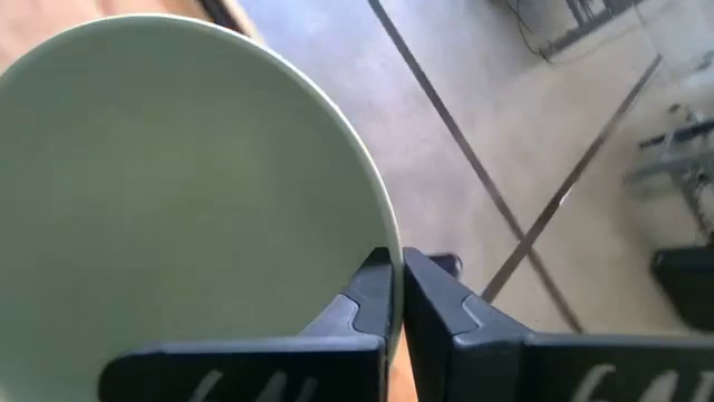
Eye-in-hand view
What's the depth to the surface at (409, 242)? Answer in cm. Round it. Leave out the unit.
167
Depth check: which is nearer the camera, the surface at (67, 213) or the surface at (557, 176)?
surface at (67, 213)
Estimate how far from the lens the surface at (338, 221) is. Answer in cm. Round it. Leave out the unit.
12
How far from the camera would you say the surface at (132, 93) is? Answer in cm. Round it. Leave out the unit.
11
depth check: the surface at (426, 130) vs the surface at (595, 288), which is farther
surface at (595, 288)
